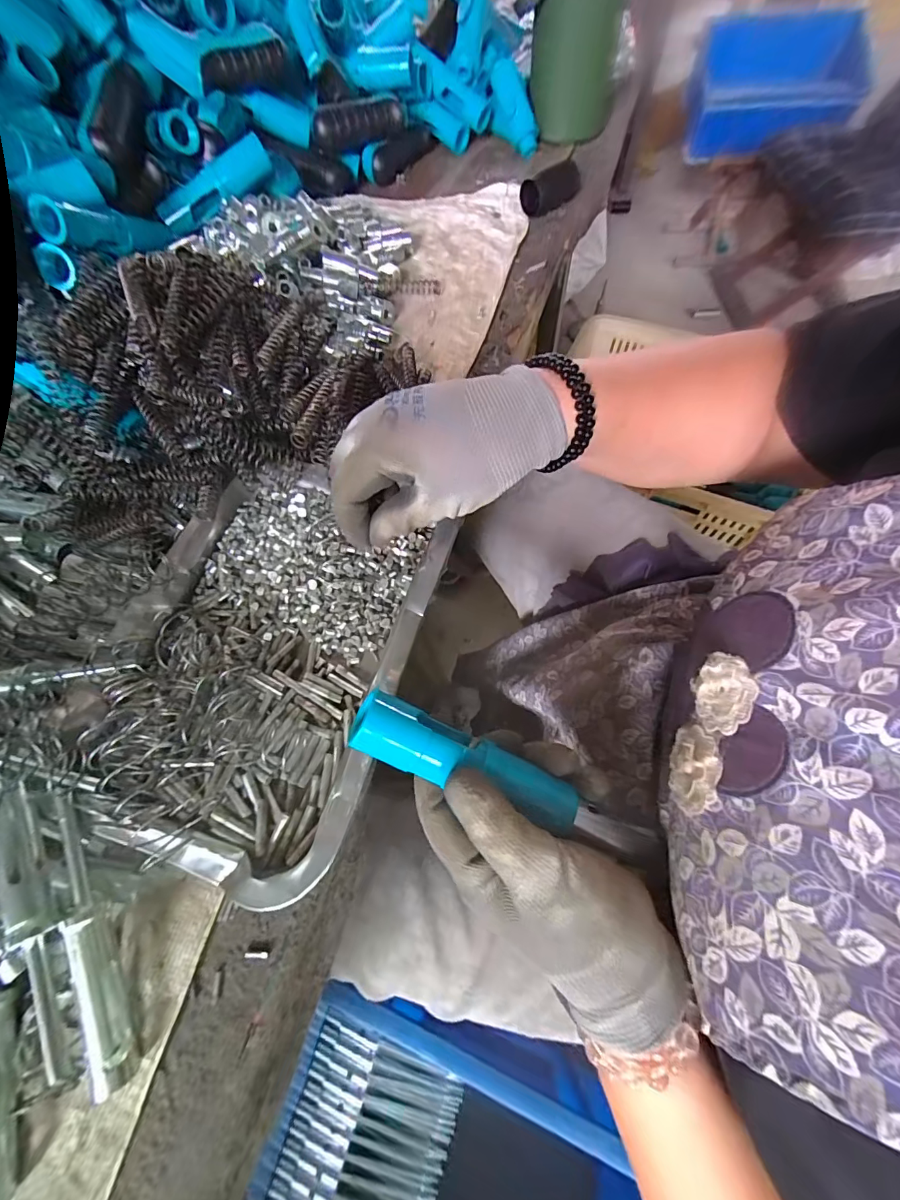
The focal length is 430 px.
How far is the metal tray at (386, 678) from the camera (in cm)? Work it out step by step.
Edge pixels: (437, 525), (291, 905)
True span ≈ 25.5 cm
Span in pixels = √((437 - 291)² + (905 - 525)²) = 407 px
Distance = focal length × true span / span in pixels = 430 × 25.5 / 407 = 26.9 cm
